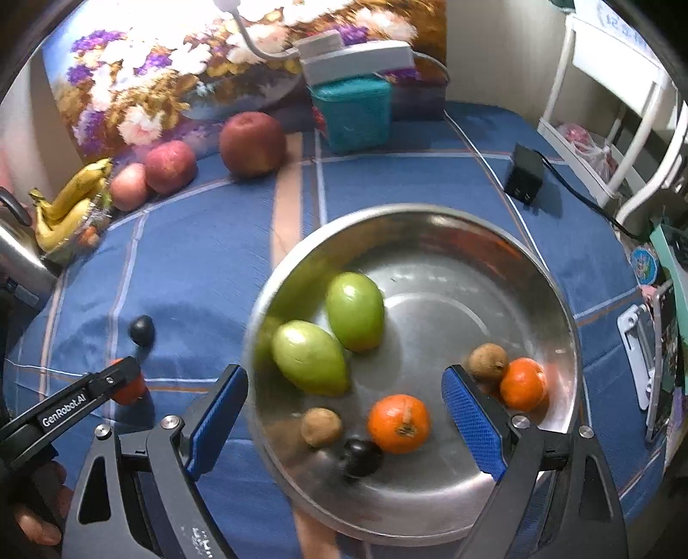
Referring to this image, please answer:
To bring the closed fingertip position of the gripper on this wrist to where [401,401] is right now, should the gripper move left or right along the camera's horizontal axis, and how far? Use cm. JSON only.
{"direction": "right", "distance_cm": 3.2}

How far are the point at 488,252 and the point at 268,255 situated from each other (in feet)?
0.575

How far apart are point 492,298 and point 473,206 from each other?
9.8cm

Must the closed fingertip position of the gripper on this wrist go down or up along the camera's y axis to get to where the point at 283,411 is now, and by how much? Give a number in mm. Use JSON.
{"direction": "down", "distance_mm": 35}

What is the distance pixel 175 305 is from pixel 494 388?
262 mm

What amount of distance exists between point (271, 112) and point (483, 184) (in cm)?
27.1

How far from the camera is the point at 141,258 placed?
9.09 inches

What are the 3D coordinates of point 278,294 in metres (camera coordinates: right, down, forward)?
(-0.042, -0.001, 0.167)

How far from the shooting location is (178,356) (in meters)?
0.181

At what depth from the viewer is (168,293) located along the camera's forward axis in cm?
20.5

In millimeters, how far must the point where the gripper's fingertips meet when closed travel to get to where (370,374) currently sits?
46

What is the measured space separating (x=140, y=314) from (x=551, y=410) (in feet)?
1.160

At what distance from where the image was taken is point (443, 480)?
13.2cm

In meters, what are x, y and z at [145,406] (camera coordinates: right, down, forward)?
(-0.170, 0.095, 0.164)

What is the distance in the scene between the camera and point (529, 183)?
19.9 centimetres

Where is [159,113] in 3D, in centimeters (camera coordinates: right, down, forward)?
(-24.8, -24.7, 22.7)

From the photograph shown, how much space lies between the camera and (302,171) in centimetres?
25.5

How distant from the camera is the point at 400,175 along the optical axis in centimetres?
24.3

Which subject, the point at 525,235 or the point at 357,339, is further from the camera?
the point at 525,235

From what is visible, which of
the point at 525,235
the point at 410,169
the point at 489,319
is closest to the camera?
the point at 489,319

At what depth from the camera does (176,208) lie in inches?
10.06

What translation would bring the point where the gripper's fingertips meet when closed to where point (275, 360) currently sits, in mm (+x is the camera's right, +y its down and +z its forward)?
(-41, 2, 21)

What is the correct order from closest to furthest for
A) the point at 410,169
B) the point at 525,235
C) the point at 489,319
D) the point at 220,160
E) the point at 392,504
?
the point at 392,504 < the point at 489,319 < the point at 525,235 < the point at 410,169 < the point at 220,160

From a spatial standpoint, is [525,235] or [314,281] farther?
[525,235]

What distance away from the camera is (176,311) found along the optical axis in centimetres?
19.7

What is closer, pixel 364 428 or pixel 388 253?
pixel 364 428

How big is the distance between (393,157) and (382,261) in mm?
141
